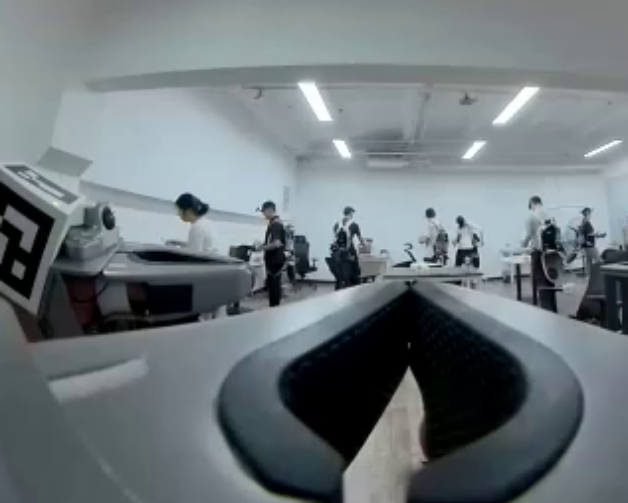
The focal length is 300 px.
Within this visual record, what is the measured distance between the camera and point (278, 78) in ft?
5.527

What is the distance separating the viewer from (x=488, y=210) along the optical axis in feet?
17.151

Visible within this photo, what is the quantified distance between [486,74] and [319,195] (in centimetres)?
484.5

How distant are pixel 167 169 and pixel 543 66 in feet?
13.858

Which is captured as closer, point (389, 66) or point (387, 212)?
point (389, 66)

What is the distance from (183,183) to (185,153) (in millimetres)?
401

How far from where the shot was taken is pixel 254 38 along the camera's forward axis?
5.158 ft

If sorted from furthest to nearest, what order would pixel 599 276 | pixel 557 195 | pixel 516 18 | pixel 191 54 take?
pixel 557 195 → pixel 599 276 → pixel 191 54 → pixel 516 18

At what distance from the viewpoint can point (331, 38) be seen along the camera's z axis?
1.451 metres

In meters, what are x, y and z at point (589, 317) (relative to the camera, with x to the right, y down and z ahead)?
(2.151, 0.749, 1.907)

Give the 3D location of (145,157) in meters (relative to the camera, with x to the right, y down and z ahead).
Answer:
(-2.070, -0.976, 3.520)

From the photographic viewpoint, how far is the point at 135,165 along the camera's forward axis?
3.407 m

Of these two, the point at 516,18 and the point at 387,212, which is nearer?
the point at 516,18

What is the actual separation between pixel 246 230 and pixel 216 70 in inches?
168.86

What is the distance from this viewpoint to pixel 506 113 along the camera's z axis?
10.433ft

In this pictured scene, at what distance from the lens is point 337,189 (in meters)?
5.969

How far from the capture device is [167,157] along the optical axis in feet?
12.547

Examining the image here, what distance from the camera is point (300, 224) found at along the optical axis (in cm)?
624.5

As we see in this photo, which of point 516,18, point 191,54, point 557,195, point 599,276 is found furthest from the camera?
point 557,195

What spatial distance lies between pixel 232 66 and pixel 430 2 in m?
1.288

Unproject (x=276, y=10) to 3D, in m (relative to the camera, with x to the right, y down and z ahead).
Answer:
(-0.340, -1.437, 1.527)

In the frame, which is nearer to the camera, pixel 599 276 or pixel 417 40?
pixel 417 40

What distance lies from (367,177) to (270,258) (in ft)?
8.232
